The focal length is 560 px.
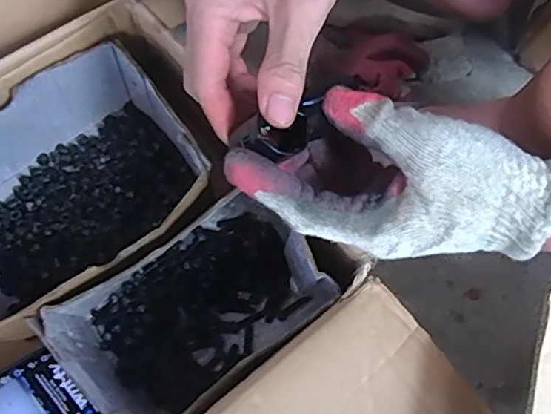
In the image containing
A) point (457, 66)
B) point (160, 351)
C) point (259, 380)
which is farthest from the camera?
point (457, 66)

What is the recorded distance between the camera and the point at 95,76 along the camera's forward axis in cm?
47.6

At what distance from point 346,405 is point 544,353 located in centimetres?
11.9

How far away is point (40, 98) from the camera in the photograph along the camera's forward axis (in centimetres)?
44.8

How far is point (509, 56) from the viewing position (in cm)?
59.4

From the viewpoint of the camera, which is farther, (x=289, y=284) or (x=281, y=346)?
(x=289, y=284)

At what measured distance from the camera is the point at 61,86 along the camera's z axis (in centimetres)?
45.6

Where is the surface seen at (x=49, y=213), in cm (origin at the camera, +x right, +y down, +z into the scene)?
(-19.6, 0.5, 48.8)

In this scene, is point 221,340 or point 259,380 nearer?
point 259,380

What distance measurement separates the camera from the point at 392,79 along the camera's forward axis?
51.6 cm

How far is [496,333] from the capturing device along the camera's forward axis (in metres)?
0.508

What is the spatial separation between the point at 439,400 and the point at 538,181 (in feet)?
0.518

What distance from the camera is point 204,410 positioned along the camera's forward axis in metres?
0.370

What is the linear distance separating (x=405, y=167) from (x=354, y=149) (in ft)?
0.218

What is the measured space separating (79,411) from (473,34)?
0.513 metres

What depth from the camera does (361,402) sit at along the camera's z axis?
34.8 cm

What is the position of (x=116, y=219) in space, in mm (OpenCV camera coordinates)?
(-136, 11, 481)

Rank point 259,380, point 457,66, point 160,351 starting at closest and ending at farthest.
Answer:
point 259,380
point 160,351
point 457,66

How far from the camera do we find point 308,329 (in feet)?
1.207

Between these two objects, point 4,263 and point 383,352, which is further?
point 4,263

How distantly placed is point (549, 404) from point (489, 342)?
0.207 meters

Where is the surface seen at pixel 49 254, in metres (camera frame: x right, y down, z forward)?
(-0.189, 0.039, 0.472)

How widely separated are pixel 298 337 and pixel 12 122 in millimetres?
282
